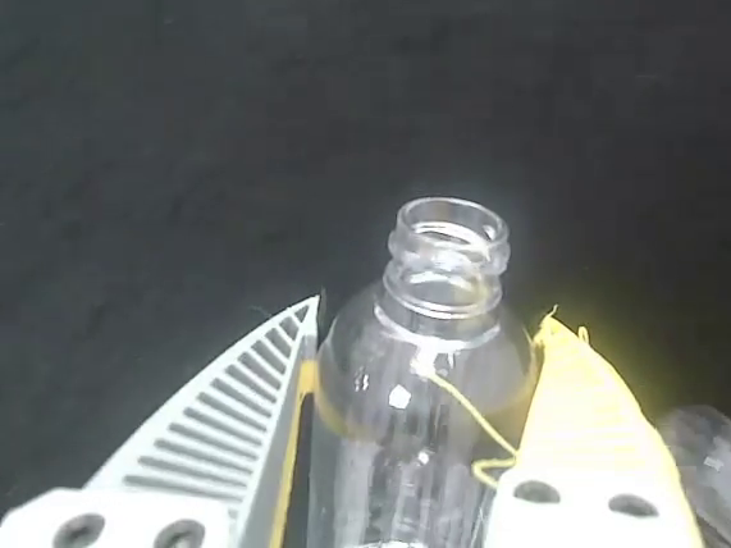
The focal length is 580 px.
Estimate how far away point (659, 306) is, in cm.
21.9
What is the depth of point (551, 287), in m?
0.218
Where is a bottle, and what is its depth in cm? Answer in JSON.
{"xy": [397, 444], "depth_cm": 10.6}
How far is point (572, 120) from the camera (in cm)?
22.2
